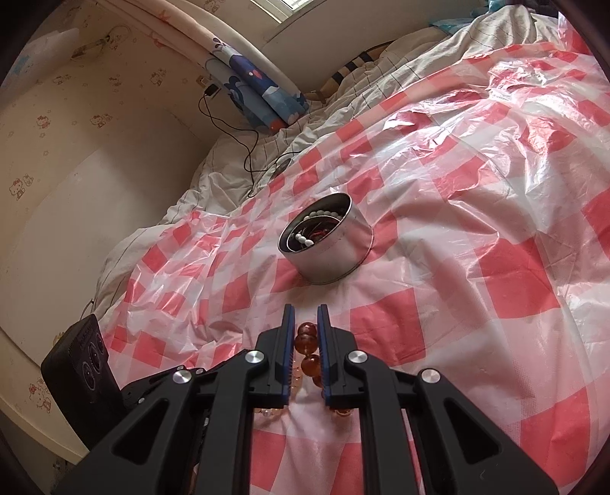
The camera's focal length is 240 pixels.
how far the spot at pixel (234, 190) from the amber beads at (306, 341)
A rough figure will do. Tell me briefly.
Between the spot at pixel (234, 190) and the amber beads at (306, 341), the distance is 0.77 metres.

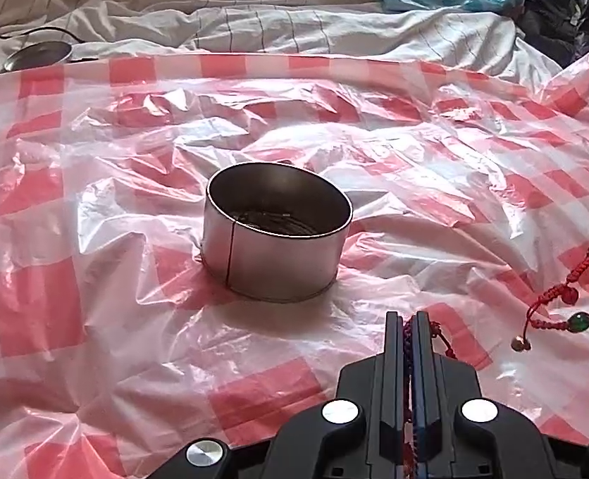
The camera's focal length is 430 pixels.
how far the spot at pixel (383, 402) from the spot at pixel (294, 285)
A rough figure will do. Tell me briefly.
Between the spot at pixel (383, 402) and the spot at pixel (294, 285), the distance is 0.19 metres.

